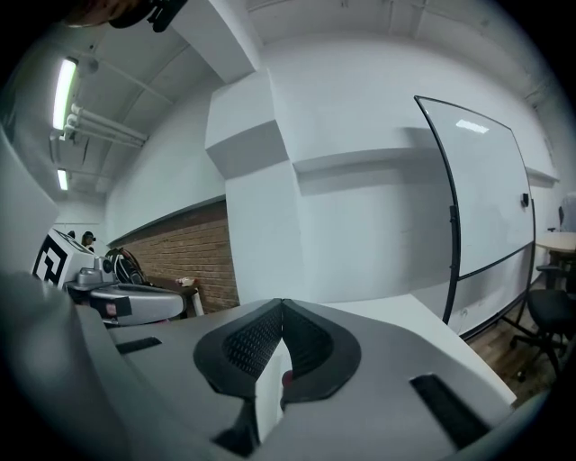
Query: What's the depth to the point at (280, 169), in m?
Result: 0.642
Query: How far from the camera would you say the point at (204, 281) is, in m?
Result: 1.048
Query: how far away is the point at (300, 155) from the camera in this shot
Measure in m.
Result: 0.635
